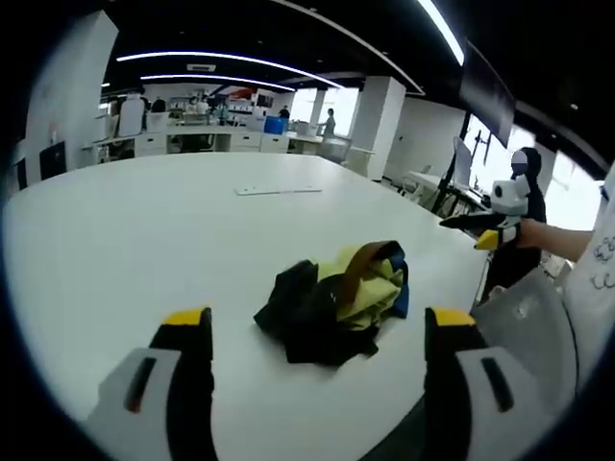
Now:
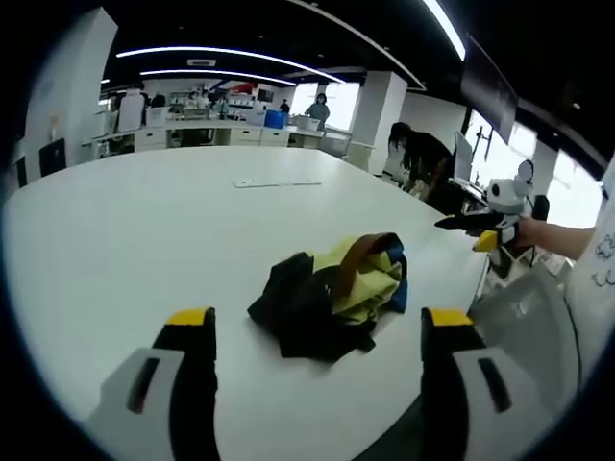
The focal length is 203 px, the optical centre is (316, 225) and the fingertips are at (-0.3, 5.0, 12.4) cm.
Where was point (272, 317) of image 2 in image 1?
[278, 324]
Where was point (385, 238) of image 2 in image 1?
[387, 246]
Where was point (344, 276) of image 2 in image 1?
[348, 283]
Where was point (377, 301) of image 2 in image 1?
[379, 307]
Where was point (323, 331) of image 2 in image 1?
[328, 337]
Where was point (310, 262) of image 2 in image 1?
[315, 270]
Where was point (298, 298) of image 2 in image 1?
[304, 306]
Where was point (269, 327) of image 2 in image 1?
[275, 333]
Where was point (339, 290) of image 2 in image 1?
[344, 297]
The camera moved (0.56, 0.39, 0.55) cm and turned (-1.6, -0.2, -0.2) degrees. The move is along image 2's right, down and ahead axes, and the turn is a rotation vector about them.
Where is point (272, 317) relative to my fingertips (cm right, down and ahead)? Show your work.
Same point in image 1: (278, 324)
Lens distortion: small
With the camera's turn undone = (278, 324) rotated by (1.6, 0.2, 0.2) degrees = (279, 317)
Parallax in x = 279 − 272 = 7 px, too small to triangulate
Estimated depth ≈ 19.3 cm
Right of the camera ≈ -4.6 cm
Down from the camera ≈ 9.7 cm
From the fingertips = (right, down, depth) − fingertips = (-4.6, 9.7, 19.3) − (-0.3, 5.0, 12.4) = (-4.3, 4.7, 6.9) cm
Between the fingers? no
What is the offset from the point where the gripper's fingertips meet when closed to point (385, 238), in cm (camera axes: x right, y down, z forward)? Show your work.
Same point in image 1: (387, 246)
Lens distortion: small
With the camera's turn undone = (387, 246) rotated by (1.6, 0.2, 0.2) degrees = (388, 241)
Parallax in x = 388 − 385 = 3 px, too small to triangulate
Estimated depth ≈ 26.1 cm
Right of the camera ≈ 9.3 cm
Down from the camera ≈ 1.8 cm
From the fingertips = (right, down, depth) − fingertips = (9.3, 1.8, 26.1) − (-0.3, 5.0, 12.4) = (9.6, -3.2, 13.7) cm
Between the fingers? no
